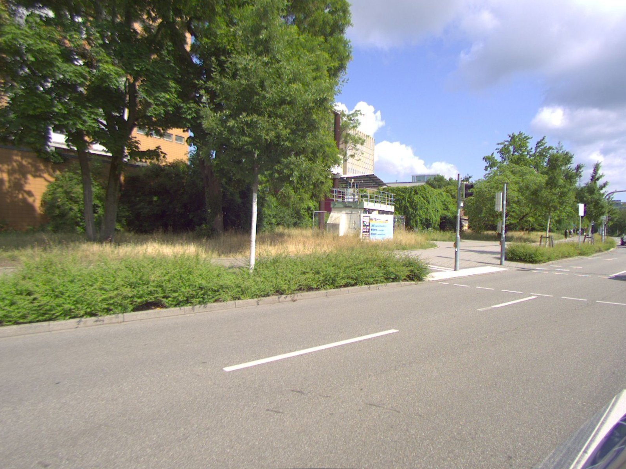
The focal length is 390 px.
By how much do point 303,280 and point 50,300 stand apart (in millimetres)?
4754

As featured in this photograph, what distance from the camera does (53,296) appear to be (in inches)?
239

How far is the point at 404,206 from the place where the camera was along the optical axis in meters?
46.4

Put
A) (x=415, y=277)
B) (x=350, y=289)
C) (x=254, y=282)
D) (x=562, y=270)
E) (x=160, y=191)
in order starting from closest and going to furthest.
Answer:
(x=254, y=282)
(x=350, y=289)
(x=415, y=277)
(x=562, y=270)
(x=160, y=191)

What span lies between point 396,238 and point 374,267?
42.6 ft

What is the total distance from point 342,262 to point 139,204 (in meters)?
18.2

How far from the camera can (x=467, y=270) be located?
14.3 metres

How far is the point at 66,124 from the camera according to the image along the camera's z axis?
11110mm

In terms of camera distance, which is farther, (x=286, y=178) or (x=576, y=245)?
(x=576, y=245)

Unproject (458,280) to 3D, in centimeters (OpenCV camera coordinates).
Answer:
(444, 135, 1183)

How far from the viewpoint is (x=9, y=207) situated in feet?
68.5

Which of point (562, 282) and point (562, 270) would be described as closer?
point (562, 282)

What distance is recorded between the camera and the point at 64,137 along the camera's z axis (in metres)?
12.4

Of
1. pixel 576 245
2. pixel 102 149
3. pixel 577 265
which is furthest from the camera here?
pixel 576 245

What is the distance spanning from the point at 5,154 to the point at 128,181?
638cm

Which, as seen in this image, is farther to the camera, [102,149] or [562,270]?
[562,270]

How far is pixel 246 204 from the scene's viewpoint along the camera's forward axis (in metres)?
25.7

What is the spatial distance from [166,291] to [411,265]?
716cm

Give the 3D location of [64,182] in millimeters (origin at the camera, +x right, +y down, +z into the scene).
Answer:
(-13728, -2770, 21644)

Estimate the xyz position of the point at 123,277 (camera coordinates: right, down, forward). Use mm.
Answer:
(-3337, 734, 6911)

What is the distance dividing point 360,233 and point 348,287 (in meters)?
14.1

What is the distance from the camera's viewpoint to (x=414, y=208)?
45423 mm

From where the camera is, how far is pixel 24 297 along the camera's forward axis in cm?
586
